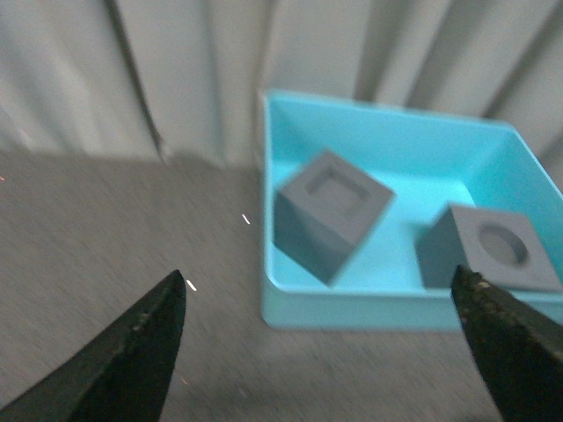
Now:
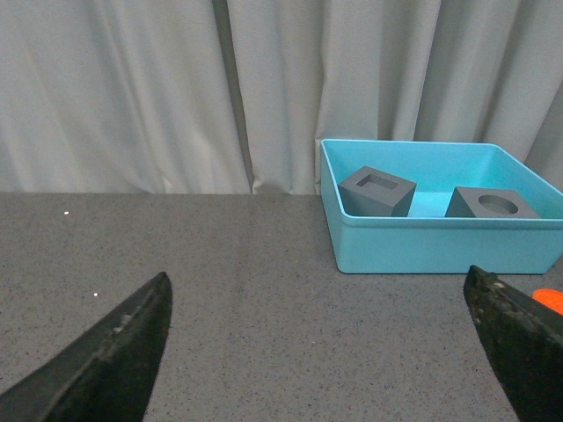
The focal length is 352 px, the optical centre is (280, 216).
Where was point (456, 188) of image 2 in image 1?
[450, 205]
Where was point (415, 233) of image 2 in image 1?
[381, 304]
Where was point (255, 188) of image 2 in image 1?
[165, 155]
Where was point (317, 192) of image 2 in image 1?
[258, 167]
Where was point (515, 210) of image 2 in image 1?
[525, 257]
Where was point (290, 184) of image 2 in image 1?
[219, 152]
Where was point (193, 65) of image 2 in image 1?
out of view
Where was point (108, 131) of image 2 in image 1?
out of view
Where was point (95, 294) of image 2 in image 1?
out of view
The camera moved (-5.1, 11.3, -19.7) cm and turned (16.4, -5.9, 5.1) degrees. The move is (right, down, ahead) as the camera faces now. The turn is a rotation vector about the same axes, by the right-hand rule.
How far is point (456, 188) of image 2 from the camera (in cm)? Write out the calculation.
Match in image 1: (450, 205)
Lens distortion: small
Corrected for the turn = (450, 205) rotated by (-16.4, 5.9, -5.1) degrees = (506, 292)
Parallax in y = 292 - 188 = 104 px
Pixels from centre = 292 - 216 = 76 px
Depth = (focal length * move down - pixels from centre * move ahead) / parallax = (352 * 11.3 - 76 * (-19.7)) / 104 = (3977.6 - (-1497.2)) / 104 = 5474.8 / 104 = 52.6 cm
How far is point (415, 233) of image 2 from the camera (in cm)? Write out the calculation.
Match in image 1: (381, 304)
Lens distortion: small
Corrected for the turn = (381, 304) rotated by (-16.4, 5.9, -5.1) degrees = (451, 416)
Parallax in y = 416 - 233 = 183 px
Pixels from centre = 416 - 216 = 200 px
Depth = (focal length * move down - pixels from centre * move ahead) / parallax = (352 * 11.3 - 200 * (-19.7)) / 183 = (3977.6 - (-3940)) / 183 = 7917.6 / 183 = 43.3 cm
